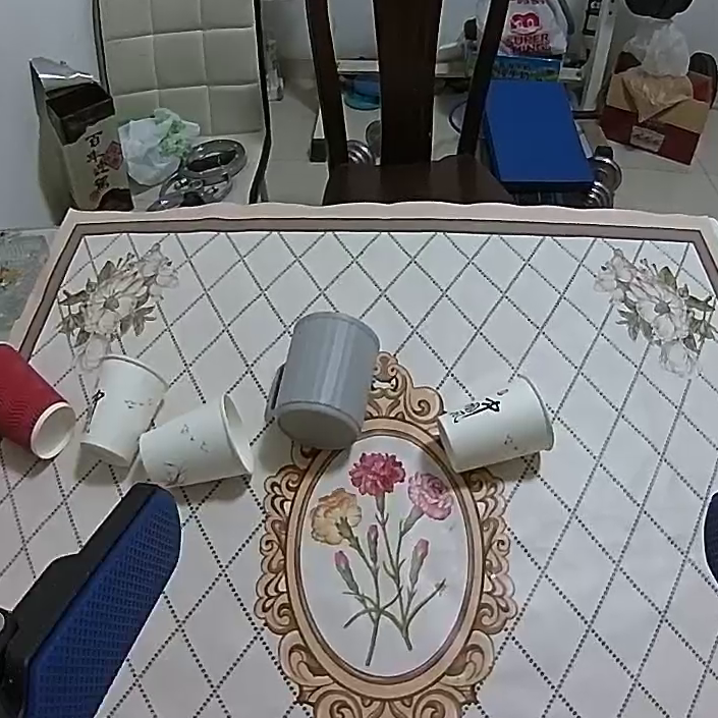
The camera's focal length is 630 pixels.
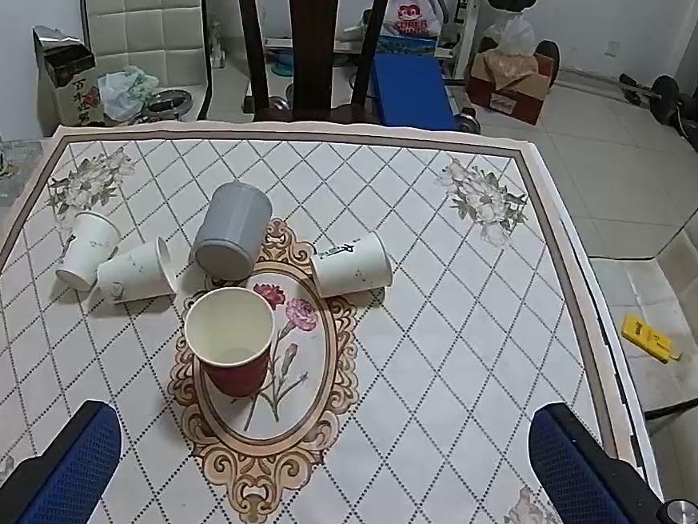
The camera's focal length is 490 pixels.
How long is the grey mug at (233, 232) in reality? Approx. 0.13 meters.
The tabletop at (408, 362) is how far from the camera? Approx. 0.56 meters.
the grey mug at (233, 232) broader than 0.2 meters Nope.
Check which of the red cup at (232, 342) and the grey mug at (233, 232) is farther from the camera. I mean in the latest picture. The grey mug.
